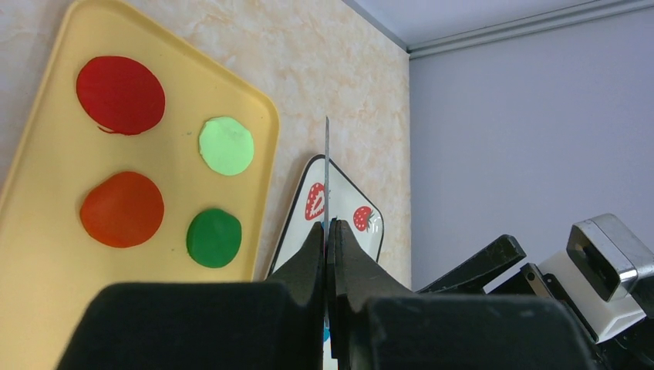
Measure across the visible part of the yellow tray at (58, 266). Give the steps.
Physical size ≈ 21.7 cm
Edge pixels: (9, 175), (261, 220)
Apparent size = √((261 - 9)² + (220 - 175)²) = 256 px
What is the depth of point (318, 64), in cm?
49.3
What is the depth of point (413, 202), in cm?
83.5
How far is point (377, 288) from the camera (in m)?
0.078
